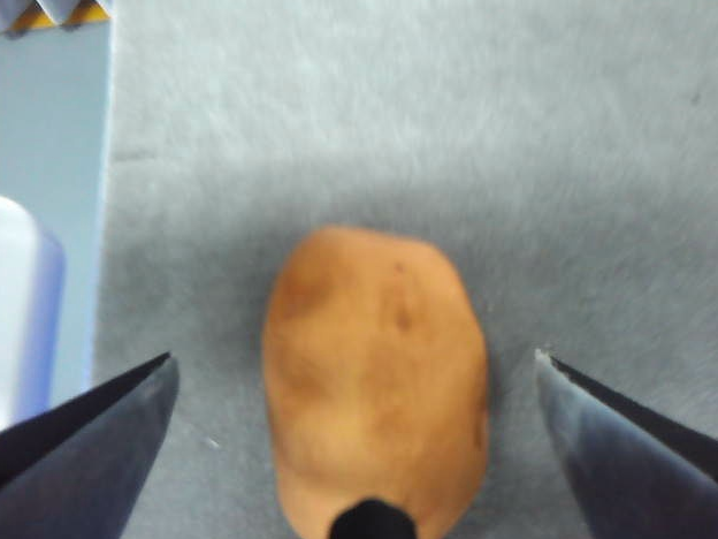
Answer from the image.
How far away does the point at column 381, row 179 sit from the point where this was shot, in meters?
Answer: 0.209 m.
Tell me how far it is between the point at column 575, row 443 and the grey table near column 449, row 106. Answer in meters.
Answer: 0.152 m.
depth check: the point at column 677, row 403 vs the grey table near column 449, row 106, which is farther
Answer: The grey table near column 449, row 106.
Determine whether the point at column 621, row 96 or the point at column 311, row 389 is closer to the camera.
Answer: The point at column 311, row 389.
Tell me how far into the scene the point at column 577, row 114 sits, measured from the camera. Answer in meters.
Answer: 0.214 m.
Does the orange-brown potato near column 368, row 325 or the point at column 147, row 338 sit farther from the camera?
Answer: The point at column 147, row 338.
